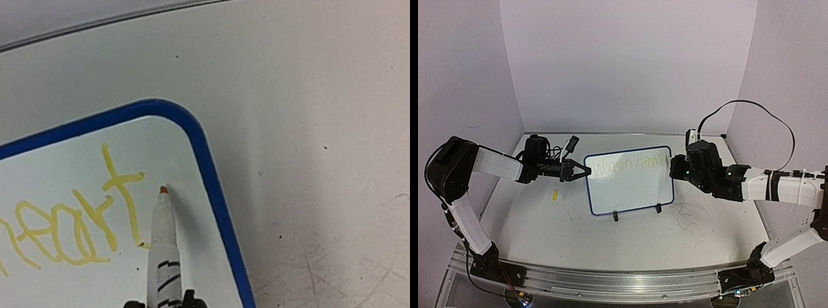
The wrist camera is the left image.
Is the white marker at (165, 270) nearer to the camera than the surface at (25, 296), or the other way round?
white marker at (165, 270)
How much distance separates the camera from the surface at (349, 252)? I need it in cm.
28.1
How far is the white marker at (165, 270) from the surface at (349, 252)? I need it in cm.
22.6
